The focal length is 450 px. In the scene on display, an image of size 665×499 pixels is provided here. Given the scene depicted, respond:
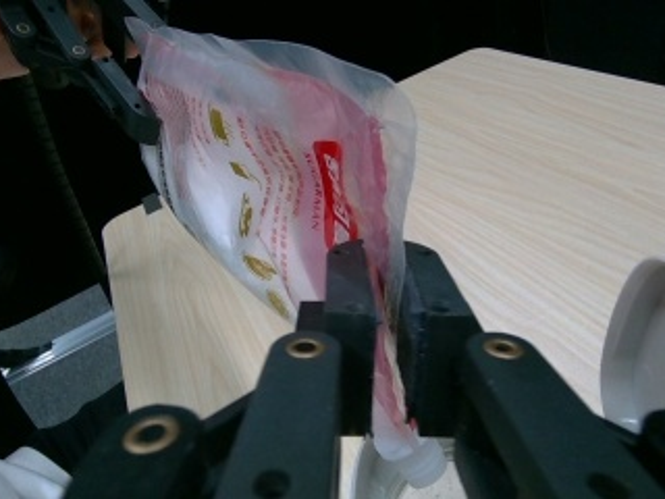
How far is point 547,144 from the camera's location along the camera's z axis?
1.457 feet

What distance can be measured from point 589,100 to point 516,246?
247mm

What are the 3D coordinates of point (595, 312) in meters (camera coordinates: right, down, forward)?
(0.172, 0.042, 0.292)

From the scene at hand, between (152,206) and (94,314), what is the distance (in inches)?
39.48

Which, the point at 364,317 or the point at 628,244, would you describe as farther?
the point at 628,244

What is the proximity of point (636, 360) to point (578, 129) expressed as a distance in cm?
38.5

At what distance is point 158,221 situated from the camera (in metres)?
0.528

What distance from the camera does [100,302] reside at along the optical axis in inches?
56.08

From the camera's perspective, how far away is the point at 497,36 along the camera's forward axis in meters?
1.461

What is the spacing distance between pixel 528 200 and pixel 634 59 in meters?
1.325

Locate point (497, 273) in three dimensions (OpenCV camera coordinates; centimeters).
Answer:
(12.5, 1.8, 33.8)

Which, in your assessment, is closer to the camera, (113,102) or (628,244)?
(113,102)

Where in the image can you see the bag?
(264, 177)

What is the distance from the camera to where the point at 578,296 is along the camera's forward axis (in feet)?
1.000

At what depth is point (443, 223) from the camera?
1.301 ft

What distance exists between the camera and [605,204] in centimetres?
36.2

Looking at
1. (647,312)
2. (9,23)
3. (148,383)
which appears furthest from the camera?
(148,383)

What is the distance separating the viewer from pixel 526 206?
38.4 cm
